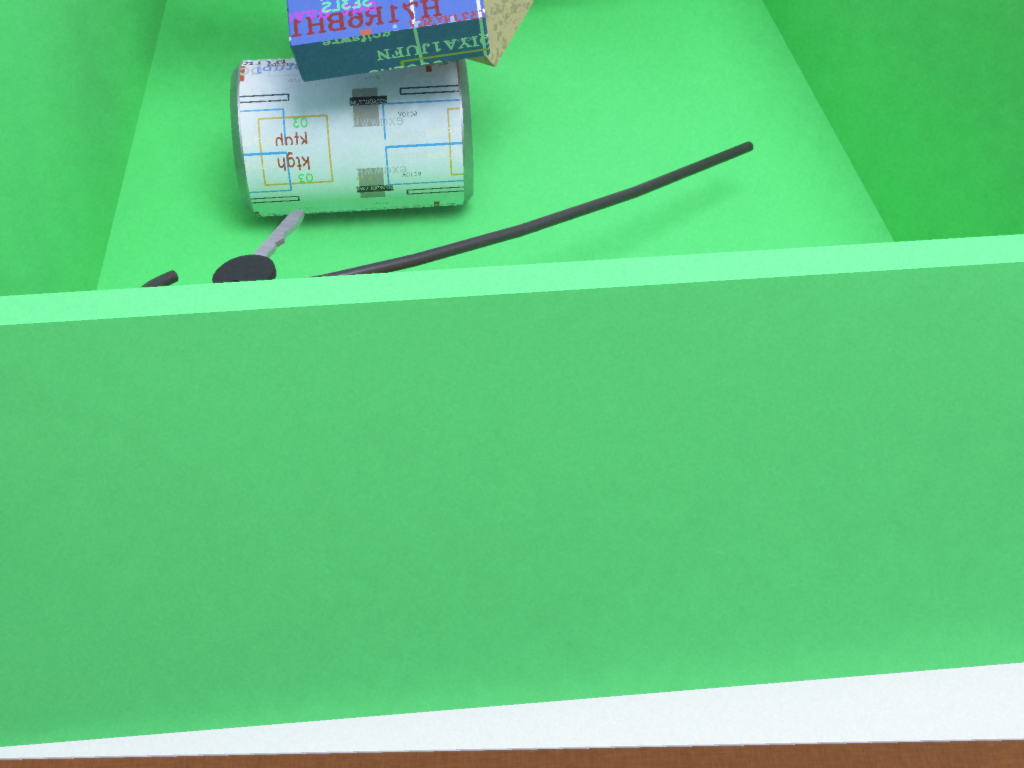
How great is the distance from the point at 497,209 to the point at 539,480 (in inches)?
12.13

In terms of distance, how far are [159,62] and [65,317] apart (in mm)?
498

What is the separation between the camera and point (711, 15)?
81.6 cm

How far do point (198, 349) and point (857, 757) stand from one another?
985 millimetres

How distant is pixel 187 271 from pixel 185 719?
0.836 feet

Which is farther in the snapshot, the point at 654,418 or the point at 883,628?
the point at 883,628

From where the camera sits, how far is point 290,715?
16.83 inches

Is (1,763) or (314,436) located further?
(1,763)

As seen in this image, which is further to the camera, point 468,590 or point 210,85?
point 210,85

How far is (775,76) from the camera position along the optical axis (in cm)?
75.5

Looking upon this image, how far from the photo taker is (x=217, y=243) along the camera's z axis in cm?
63.3

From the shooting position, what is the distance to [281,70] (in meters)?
0.609

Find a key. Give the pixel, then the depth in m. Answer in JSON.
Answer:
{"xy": [260, 258], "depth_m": 0.509}

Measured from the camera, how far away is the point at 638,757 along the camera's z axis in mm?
1168

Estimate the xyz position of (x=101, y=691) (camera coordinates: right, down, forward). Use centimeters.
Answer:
(-12.8, 9.6, 41.0)

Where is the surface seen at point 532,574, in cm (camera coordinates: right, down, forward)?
(0.6, 5.7, 39.3)

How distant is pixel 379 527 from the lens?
37.4 cm

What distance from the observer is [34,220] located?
51.4 cm
